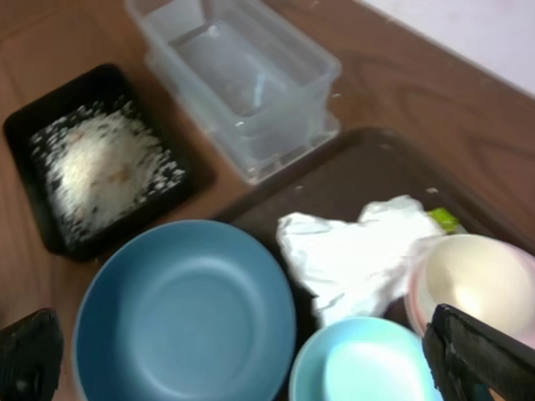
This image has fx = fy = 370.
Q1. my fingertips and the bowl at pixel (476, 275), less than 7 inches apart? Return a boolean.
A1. false

